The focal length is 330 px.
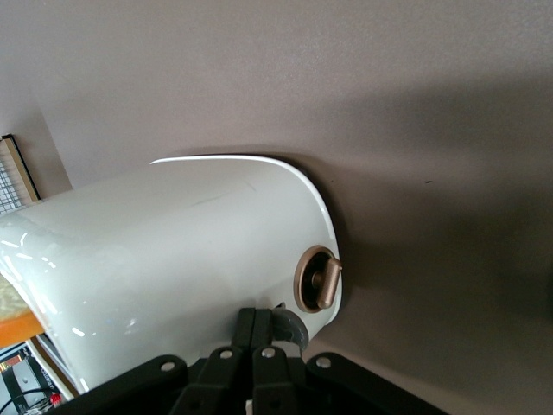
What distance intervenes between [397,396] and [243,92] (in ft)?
0.676

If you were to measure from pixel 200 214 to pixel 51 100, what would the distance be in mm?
470

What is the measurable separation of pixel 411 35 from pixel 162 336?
6.76 inches

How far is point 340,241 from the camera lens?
22.7 cm

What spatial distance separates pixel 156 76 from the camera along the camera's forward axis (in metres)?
0.296

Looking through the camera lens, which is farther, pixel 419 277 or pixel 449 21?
pixel 419 277

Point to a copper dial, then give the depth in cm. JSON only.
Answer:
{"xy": [319, 279], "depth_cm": 19.0}

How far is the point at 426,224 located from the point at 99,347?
0.165m

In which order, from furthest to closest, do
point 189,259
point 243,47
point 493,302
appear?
point 243,47 → point 493,302 → point 189,259

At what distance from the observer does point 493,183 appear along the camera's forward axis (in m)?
0.154

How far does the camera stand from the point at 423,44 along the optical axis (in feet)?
0.499

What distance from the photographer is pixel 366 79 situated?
0.574ft

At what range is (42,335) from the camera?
25.4 centimetres

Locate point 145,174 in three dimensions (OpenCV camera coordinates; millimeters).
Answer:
(-90, -23, 223)

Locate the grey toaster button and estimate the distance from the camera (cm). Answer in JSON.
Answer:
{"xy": [291, 327], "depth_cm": 14.8}

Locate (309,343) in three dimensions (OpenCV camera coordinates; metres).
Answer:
(0.026, 0.119, 0.290)

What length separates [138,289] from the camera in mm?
130

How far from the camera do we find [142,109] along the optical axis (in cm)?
33.1

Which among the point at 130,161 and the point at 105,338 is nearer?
the point at 105,338
